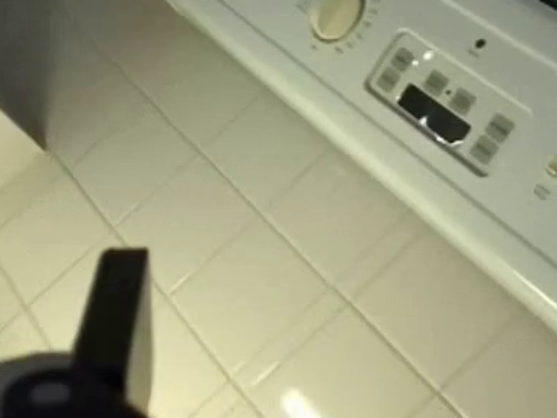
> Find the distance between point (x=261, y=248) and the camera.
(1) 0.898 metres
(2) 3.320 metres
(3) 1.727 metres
(1)
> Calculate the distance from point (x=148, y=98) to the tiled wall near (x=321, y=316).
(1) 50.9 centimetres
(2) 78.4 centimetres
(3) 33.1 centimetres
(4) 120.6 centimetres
(3)
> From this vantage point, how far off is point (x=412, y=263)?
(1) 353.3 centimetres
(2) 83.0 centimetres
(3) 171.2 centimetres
(2)
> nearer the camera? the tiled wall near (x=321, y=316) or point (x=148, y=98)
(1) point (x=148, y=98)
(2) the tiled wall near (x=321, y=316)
(2)
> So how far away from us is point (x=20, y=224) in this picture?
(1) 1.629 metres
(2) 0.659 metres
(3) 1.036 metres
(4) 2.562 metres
(3)
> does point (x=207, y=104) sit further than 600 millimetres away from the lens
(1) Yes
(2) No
(1)
